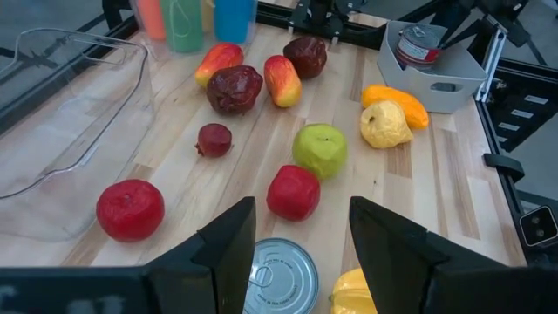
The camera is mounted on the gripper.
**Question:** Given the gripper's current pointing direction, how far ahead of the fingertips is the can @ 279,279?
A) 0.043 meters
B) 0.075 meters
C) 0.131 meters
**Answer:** C)

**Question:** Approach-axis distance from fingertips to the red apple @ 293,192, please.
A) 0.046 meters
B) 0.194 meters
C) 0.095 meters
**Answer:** B)

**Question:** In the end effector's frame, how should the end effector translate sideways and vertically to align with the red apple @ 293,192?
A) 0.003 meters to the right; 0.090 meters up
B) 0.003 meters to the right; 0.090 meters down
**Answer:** B)

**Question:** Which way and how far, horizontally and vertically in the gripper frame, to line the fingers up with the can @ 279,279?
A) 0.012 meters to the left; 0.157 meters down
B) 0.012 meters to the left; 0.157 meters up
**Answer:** A)

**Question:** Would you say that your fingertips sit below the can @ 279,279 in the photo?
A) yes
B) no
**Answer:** B)

